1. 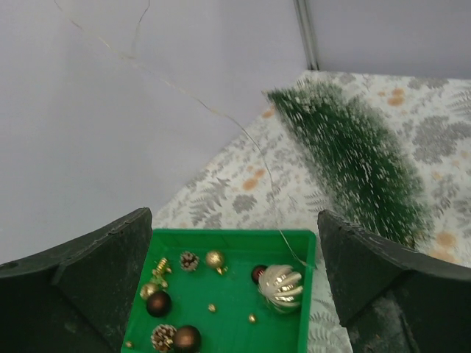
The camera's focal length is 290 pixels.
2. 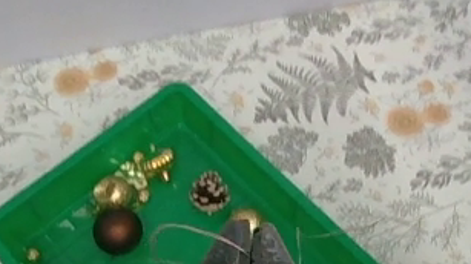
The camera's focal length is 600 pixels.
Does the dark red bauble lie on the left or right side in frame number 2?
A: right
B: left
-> B
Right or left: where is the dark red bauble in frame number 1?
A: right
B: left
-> B
